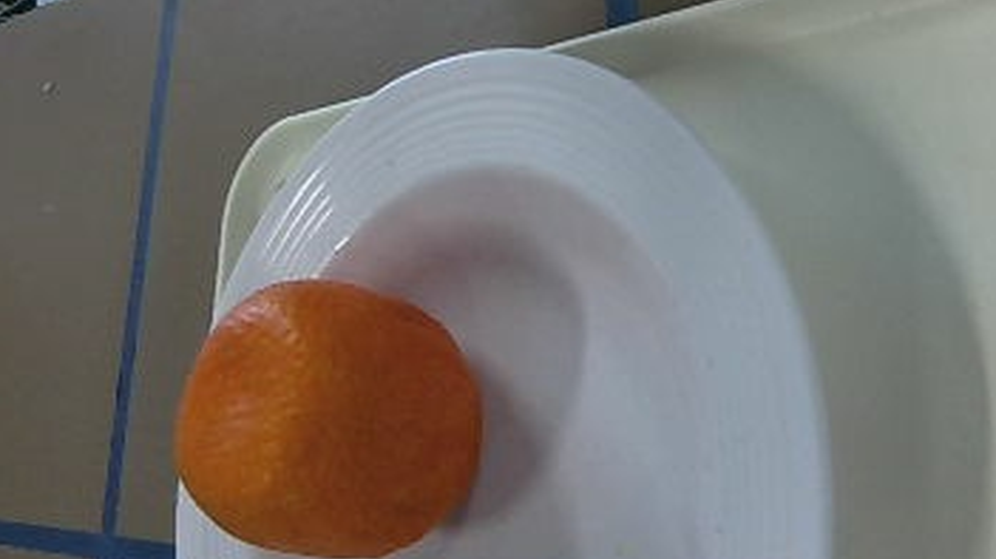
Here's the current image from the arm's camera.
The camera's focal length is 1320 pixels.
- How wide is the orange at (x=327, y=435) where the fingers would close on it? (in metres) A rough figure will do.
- 0.08 metres wide.
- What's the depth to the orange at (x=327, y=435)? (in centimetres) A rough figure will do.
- 31 centimetres from the camera.
